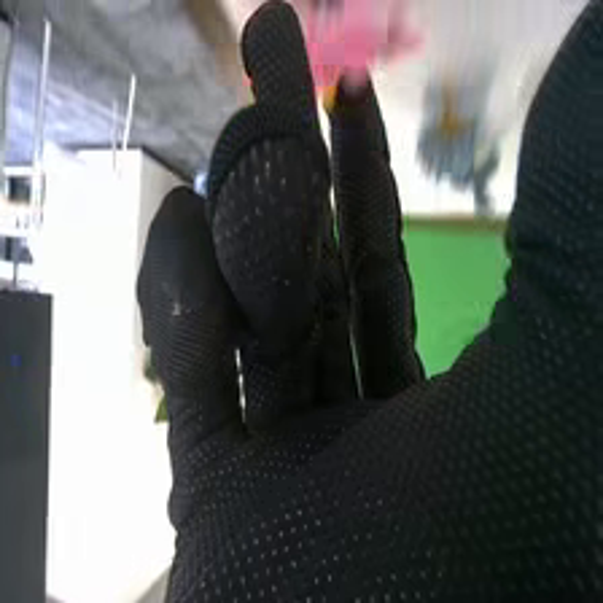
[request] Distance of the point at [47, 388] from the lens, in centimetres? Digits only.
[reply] 59.4
